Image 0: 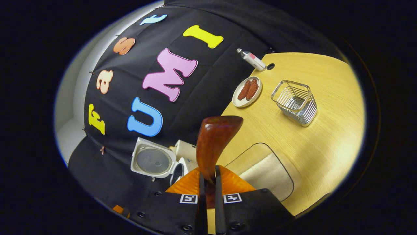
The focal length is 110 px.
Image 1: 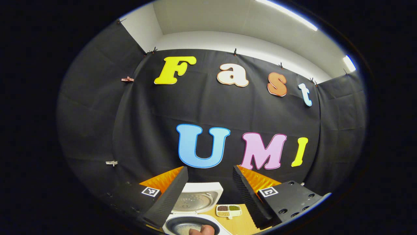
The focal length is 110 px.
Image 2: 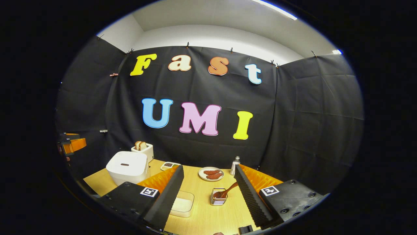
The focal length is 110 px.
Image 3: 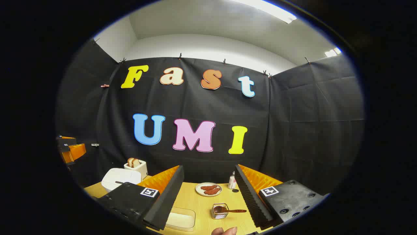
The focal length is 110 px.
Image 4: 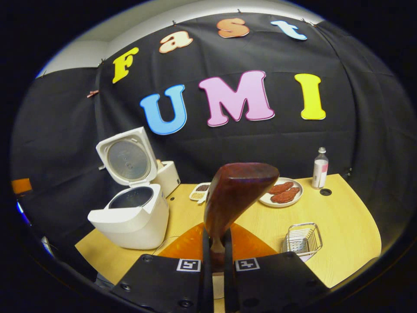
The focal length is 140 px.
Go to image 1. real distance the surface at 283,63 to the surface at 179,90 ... 115.7 centimeters
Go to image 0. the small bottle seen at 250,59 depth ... 40.8 centimeters
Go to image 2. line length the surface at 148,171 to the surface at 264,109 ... 120.1 centimeters
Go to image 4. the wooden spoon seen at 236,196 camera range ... 7.0 centimeters
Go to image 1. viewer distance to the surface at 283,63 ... 77.7 centimeters
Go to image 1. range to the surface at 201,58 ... 72.2 centimeters
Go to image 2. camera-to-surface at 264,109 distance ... 101.2 centimeters
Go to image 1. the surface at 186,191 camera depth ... 21.3 centimeters
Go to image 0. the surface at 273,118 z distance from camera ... 30.8 centimeters
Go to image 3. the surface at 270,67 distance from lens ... 134.4 centimeters
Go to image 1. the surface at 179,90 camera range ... 66.2 centimeters
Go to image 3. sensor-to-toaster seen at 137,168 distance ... 55.1 centimeters
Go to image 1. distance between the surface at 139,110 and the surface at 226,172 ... 74.2 centimeters
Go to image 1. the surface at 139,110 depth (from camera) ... 60.9 centimeters
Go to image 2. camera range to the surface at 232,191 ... 50.7 centimeters
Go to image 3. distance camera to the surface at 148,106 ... 84.8 centimeters
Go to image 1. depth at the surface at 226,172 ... 56.6 centimeters
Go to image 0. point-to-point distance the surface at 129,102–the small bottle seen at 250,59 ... 89.3 centimeters
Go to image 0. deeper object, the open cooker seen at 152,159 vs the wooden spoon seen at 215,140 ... the open cooker
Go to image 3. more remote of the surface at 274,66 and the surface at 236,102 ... the surface at 274,66
